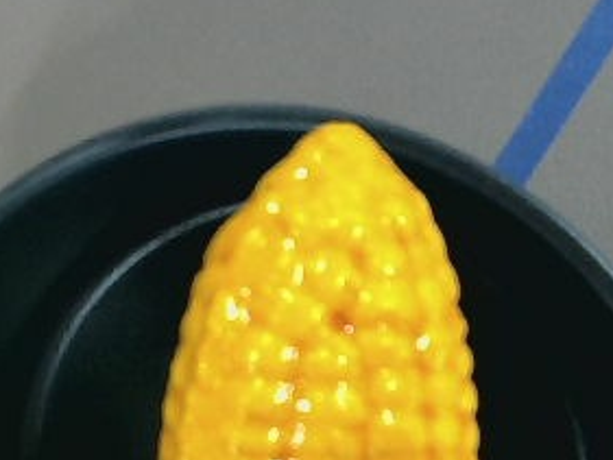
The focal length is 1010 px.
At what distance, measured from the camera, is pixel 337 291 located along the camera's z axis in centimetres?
18.0

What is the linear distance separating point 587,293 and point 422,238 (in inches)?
1.35

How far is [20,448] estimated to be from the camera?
280 mm

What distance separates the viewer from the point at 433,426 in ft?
0.591

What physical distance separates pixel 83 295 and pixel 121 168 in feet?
0.251

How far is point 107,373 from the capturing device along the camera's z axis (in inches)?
11.13

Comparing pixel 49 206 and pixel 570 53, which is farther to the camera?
pixel 570 53

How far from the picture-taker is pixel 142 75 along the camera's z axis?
29.1cm

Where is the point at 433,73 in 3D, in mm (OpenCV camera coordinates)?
(35, -44, 284)

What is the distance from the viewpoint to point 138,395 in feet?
0.924

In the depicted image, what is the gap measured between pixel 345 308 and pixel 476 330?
102 millimetres

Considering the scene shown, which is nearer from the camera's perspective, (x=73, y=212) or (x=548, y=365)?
(x=73, y=212)

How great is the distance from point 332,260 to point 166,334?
11.3cm

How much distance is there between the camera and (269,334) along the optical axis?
0.178 m

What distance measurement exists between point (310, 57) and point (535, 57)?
0.061m

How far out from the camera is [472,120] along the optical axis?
0.282 metres

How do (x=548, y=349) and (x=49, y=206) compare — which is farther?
(x=548, y=349)

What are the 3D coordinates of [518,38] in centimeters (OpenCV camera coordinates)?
(5.7, -5.3, 28.2)

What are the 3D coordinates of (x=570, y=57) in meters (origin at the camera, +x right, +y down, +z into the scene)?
(0.071, -0.047, 0.281)

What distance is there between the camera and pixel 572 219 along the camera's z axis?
278mm

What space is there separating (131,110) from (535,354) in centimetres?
13.1
